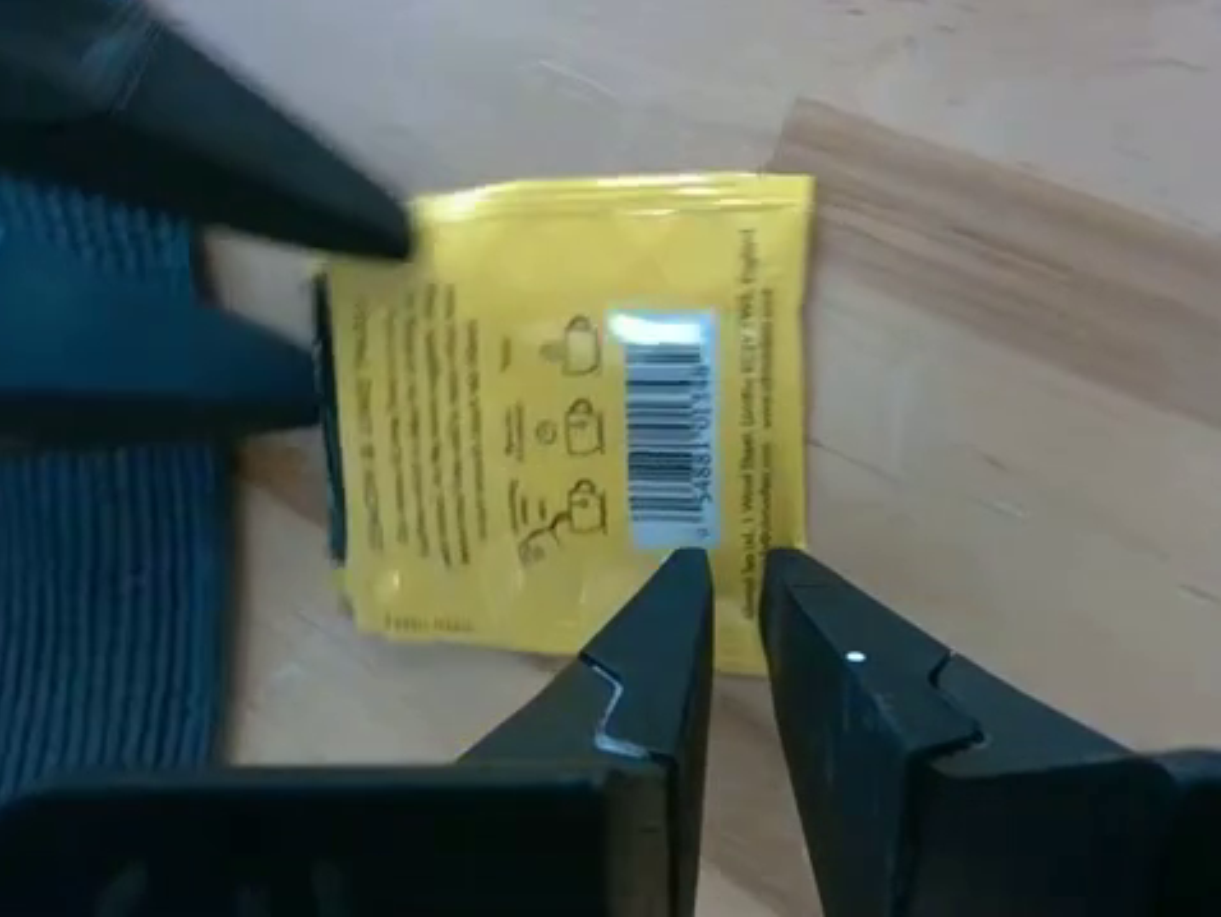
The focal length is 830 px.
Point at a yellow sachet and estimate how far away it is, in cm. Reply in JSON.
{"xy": [568, 358], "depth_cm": 10.5}
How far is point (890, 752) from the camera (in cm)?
6.6
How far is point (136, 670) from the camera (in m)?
0.136
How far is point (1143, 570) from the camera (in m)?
0.089
